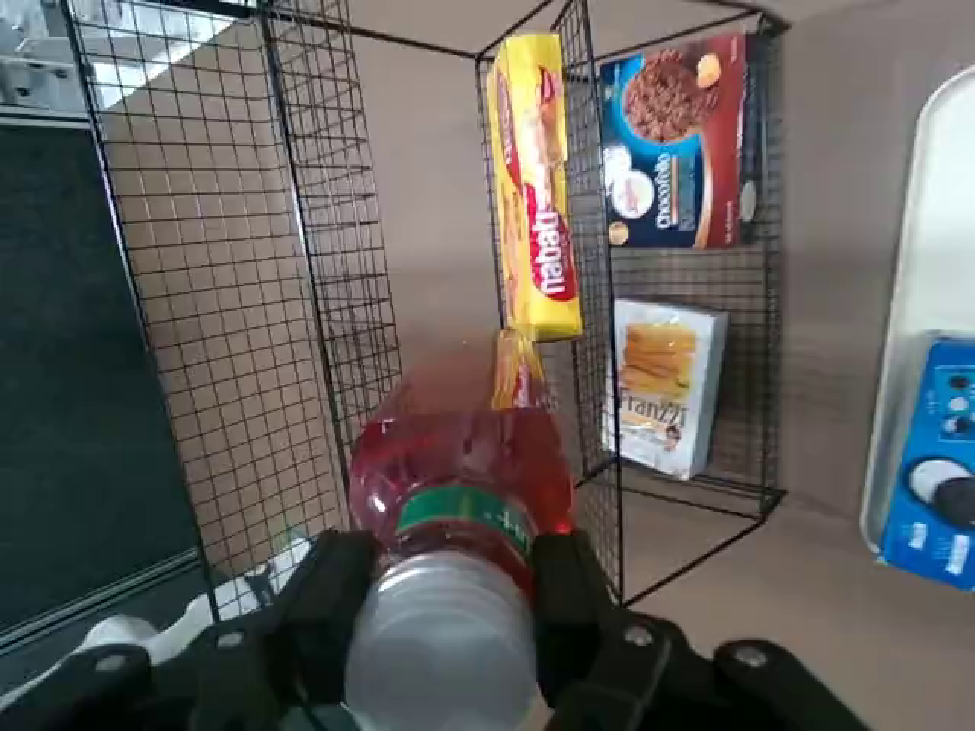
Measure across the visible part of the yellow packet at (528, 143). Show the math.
Actual size: about 19.5 cm
Edges: (520, 36), (544, 339)
Size in the image = sqrt((544 - 520)^2 + (339 - 36)^2) = 304 px
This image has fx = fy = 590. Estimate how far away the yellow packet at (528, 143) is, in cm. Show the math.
Distance from the camera = focal length * actual size / size in the image = 590 * 19.5 / 304 = 37.8 cm
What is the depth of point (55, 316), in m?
1.384
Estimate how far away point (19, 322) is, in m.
1.331
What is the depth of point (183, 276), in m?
1.323
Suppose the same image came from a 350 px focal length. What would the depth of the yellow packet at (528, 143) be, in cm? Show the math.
Distance from the camera = focal length * actual size / size in the image = 350 * 19.5 / 304 = 22.5 cm
